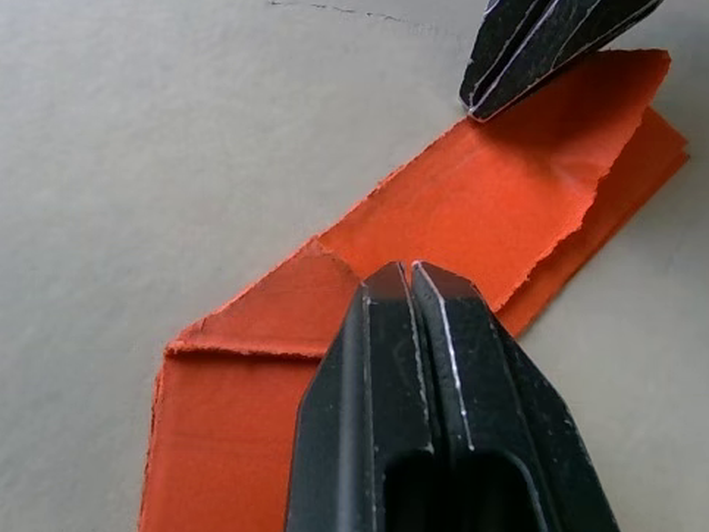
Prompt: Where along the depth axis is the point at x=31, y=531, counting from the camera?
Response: 9.0cm

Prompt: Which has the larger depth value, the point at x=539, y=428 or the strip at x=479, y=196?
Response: The strip at x=479, y=196

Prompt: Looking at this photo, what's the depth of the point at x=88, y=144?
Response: 12.1cm

